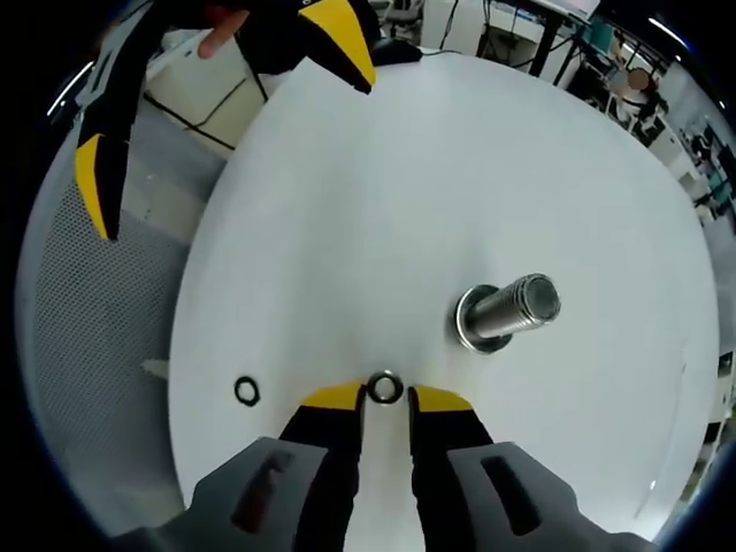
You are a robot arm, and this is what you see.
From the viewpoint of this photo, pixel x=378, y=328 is 13.1 cm away.
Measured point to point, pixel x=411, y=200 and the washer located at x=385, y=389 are 11.7 cm apart.
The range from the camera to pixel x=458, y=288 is 13.7 cm.
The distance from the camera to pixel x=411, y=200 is 15.4 cm.
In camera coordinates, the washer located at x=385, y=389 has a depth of 12.1 cm.
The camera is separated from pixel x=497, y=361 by 12.4 cm.
